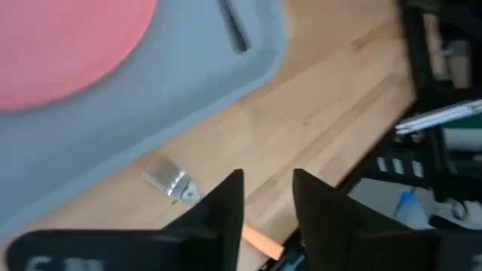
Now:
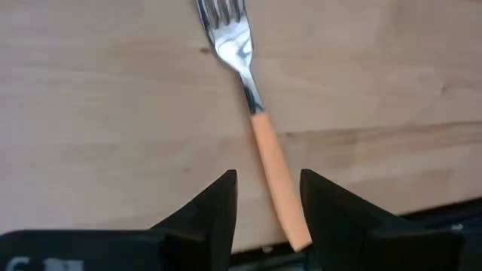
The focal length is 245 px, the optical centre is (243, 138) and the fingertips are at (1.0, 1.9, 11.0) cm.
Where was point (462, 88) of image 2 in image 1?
[314, 116]
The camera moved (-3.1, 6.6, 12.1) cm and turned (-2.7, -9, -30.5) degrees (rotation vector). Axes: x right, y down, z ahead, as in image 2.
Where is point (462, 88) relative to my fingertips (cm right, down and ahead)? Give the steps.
In image 1: (314, 116)
Lens distortion: small
Corrected for the turn = (314, 116) rotated by (2.7, 9, 30.5) degrees = (361, 155)
Disparity in x = 361 - 462 = -101 px
Pixels from centre = 361 - 243 = 118 px
Depth = (focal length * move right - pixels from centre * move ahead) / disparity = (245 * (-3.1) - 118 * 12.1) / (-101) = (-759.5 - 1427.8) / (-101) = -2187.3 / (-101) = 21.7 cm
Right of the camera ≈ 19.7 cm
Down from the camera ≈ -4.5 cm
Offset = (right, down, depth) - fingertips = (19.7, -4.5, 21.7) - (1.0, 1.9, 11.0) = (18.7, -6.4, 10.7) cm
Between the fingers? no
